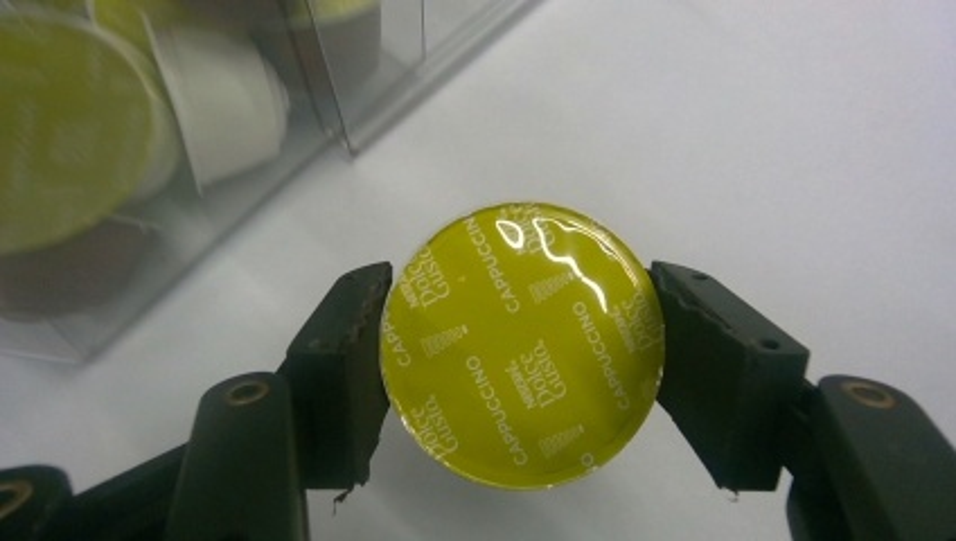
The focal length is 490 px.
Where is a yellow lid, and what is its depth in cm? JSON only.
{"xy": [521, 323], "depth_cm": 8.6}
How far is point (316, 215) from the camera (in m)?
0.17
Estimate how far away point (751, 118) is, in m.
0.20
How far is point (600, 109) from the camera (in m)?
0.20
